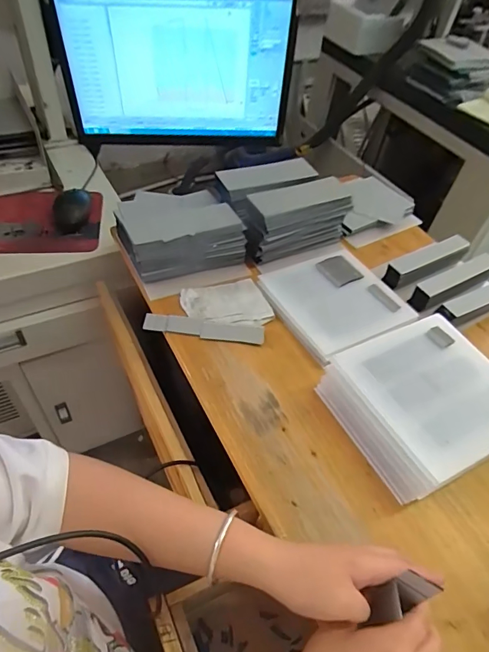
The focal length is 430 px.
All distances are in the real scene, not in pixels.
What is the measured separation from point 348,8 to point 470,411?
1.86 metres

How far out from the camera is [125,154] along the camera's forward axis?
83.53 inches

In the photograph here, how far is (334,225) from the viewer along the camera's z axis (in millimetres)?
706

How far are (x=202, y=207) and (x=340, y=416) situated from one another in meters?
0.36

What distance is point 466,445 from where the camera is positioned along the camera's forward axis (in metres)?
0.41

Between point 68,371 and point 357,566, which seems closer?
point 357,566

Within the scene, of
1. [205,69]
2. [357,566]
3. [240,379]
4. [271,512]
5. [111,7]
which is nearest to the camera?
[357,566]

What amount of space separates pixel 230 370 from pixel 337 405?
132 mm

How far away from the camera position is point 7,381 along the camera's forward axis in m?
0.81

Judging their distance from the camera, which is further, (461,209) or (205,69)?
(461,209)

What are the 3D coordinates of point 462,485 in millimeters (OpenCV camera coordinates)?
(228, 169, 448)

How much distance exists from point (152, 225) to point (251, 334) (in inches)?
7.89

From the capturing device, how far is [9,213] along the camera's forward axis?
2.484 feet

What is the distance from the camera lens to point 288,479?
0.44m

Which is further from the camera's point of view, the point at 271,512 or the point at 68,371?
the point at 68,371

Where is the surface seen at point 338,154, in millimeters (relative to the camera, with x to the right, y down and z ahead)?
(344, -628, 1667)

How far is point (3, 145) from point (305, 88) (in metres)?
2.21

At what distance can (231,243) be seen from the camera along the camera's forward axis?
0.62 metres

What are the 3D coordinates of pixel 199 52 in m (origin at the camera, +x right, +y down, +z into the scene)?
(-0.091, -0.533, 0.888)

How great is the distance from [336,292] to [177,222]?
0.24 meters

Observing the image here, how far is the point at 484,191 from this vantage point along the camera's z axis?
52.94 inches

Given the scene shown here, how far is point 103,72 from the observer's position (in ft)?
2.92

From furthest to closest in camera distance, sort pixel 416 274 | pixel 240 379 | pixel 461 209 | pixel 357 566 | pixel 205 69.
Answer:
pixel 461 209 > pixel 205 69 > pixel 416 274 > pixel 240 379 > pixel 357 566
